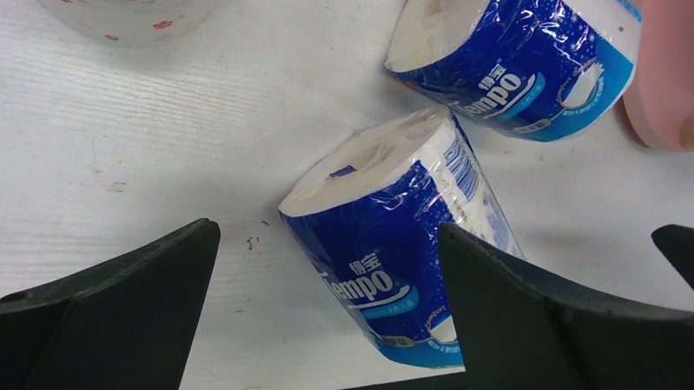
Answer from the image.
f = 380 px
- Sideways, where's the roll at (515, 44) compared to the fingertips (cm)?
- 9.5 cm right
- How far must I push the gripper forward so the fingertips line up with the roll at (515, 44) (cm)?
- 9.8 cm
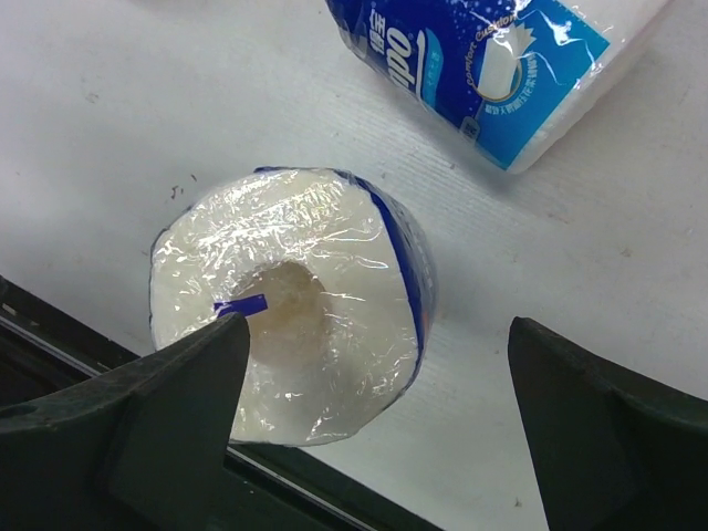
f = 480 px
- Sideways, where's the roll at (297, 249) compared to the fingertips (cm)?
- 2.8 cm left
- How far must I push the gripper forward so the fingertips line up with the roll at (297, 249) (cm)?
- 3.2 cm
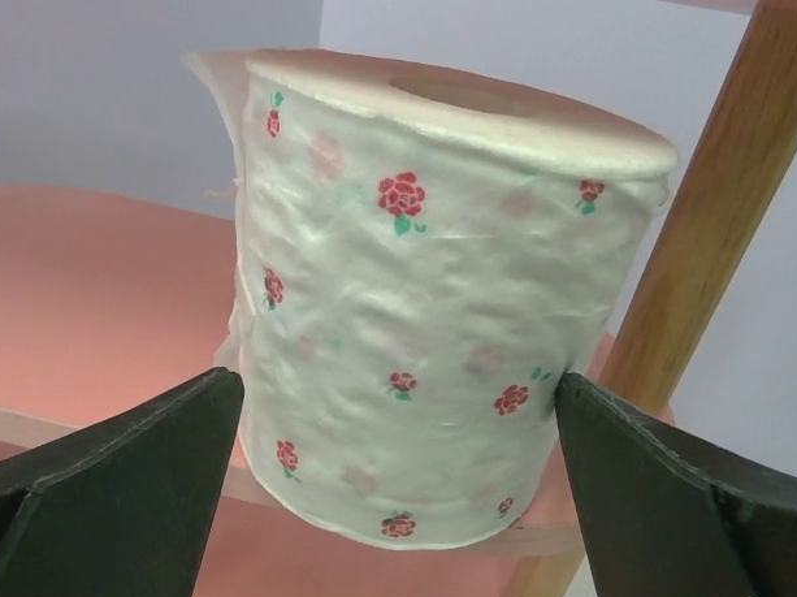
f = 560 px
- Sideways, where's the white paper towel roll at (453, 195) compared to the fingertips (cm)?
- 1.2 cm right
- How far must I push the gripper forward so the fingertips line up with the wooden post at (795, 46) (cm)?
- 8.8 cm
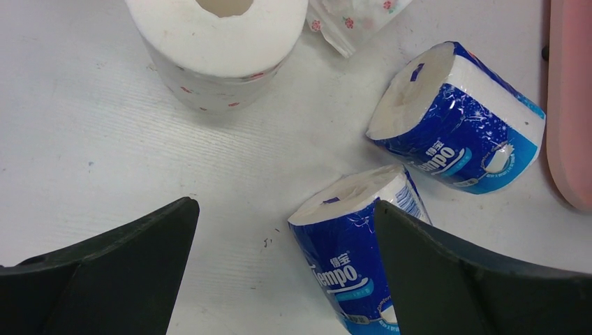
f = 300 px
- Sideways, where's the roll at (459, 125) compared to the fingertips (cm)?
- 13.6 cm right
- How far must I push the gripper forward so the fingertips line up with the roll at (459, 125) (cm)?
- 10.0 cm
